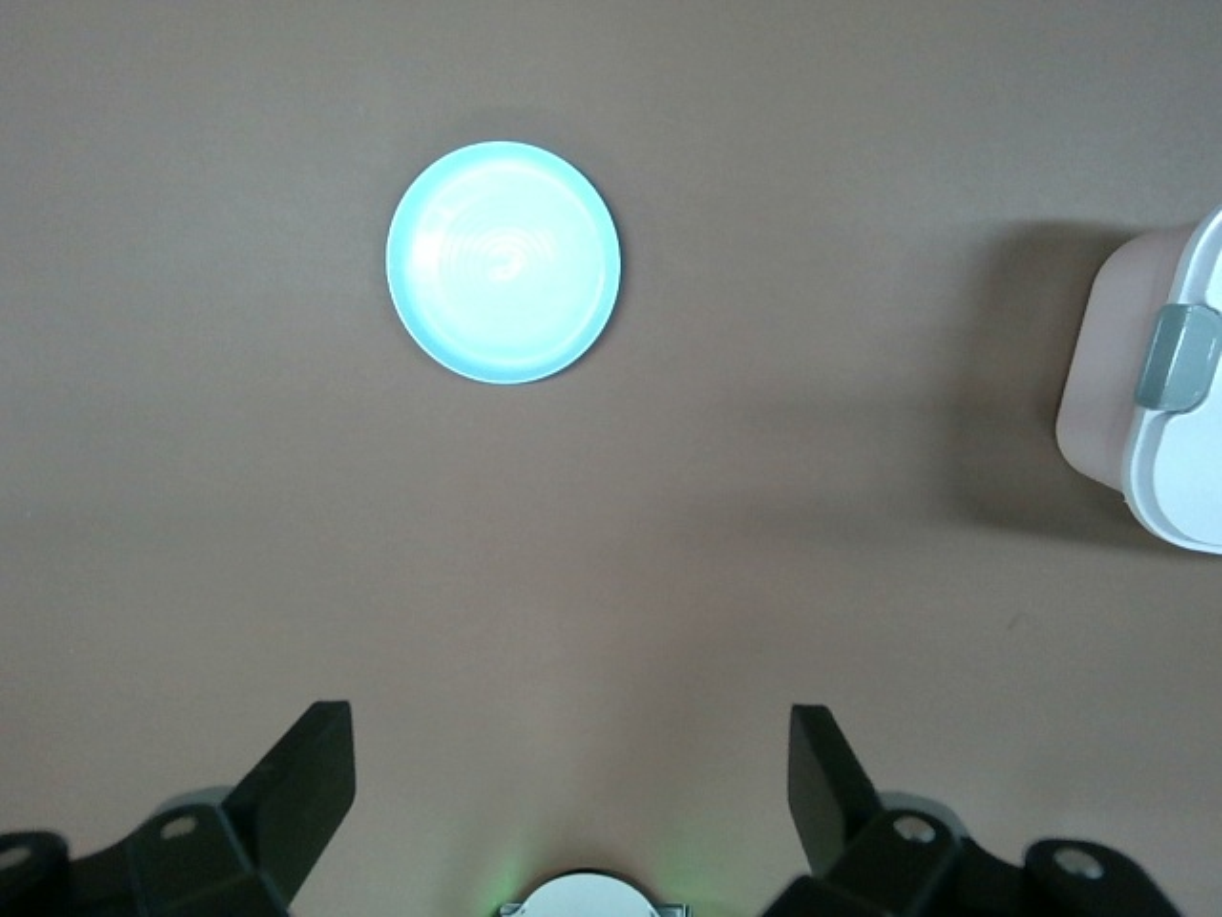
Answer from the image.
Could a parallel gripper set to 3.4 inches close around the light blue plate @ (503, 247)? (yes/no)
Answer: No
distance camera the light blue plate @ (503, 247)
Report lengths in inches.
Answer: The range from the camera to the light blue plate @ (503, 247) is 23.2 inches.
For this image, determine the depth of the white lid @ (1173, 459). Report lengths in inches.
Answer: Relative to the camera, the white lid @ (1173, 459) sits at a depth of 18.3 inches.
